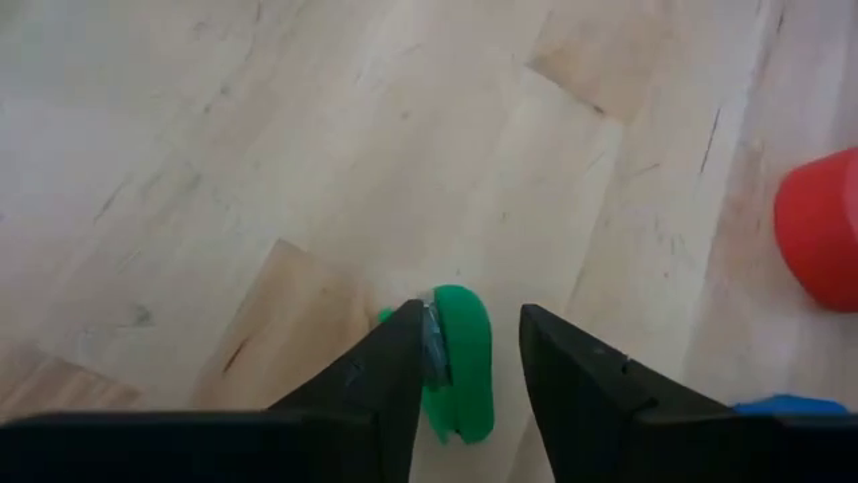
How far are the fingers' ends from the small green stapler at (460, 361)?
1.0 centimetres.
